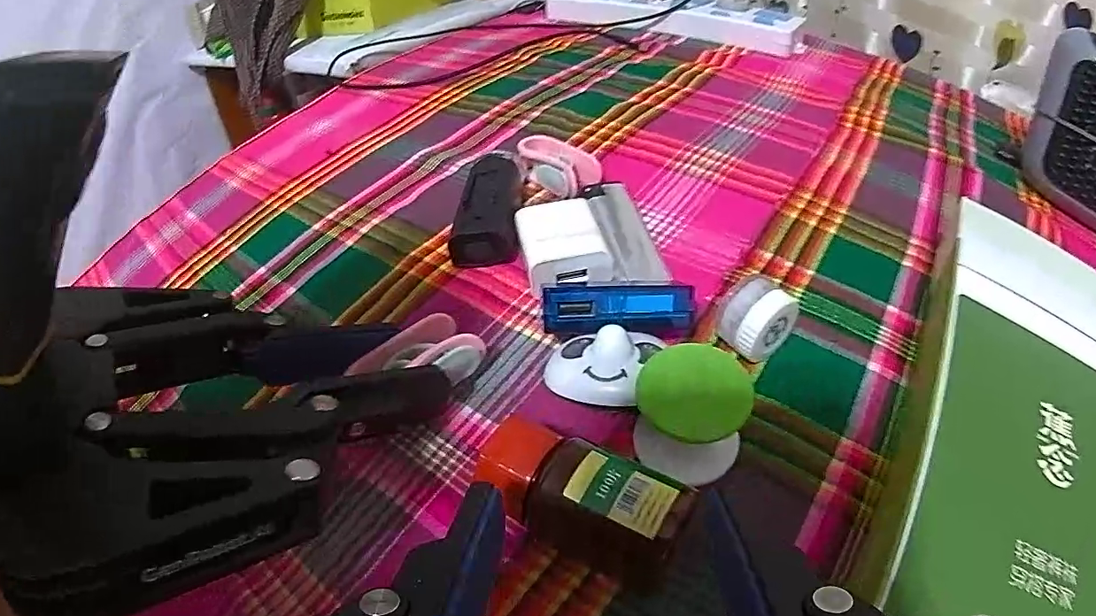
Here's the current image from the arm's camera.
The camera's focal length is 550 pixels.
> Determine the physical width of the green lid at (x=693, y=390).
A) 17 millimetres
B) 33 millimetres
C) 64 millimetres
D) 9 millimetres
B
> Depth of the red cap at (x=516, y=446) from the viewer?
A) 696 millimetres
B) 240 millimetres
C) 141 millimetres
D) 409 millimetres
C
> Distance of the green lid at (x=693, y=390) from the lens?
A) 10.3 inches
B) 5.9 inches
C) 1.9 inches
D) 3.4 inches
B
